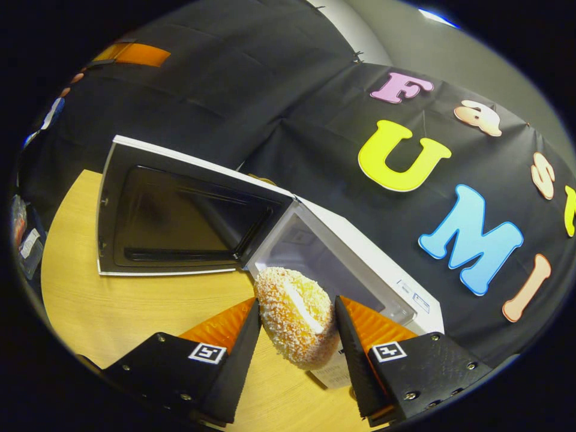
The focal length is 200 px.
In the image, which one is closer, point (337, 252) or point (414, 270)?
point (337, 252)

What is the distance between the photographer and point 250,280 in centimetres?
42.4

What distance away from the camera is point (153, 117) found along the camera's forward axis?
78.7cm

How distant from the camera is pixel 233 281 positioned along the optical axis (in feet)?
1.268

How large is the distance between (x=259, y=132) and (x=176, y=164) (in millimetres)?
848

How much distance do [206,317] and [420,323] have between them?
324mm

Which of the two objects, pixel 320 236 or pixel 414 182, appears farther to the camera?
pixel 414 182

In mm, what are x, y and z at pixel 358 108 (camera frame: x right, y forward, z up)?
(324, 727, 576)

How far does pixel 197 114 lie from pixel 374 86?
1078mm

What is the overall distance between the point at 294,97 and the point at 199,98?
2.046 ft

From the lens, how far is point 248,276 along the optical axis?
1.427 feet

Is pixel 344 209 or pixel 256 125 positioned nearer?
pixel 344 209

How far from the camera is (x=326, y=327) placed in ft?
0.339

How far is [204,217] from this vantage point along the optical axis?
275mm

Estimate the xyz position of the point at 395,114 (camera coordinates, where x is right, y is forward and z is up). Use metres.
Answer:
(0.456, 0.621, 0.500)

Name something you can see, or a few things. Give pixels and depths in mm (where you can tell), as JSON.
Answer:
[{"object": "microwave", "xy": [356, 258], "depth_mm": 247}, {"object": "bench", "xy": [140, 306]}, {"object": "bun", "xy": [296, 321], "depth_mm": 104}]

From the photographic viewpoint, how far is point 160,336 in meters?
0.059

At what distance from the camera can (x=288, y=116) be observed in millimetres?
913
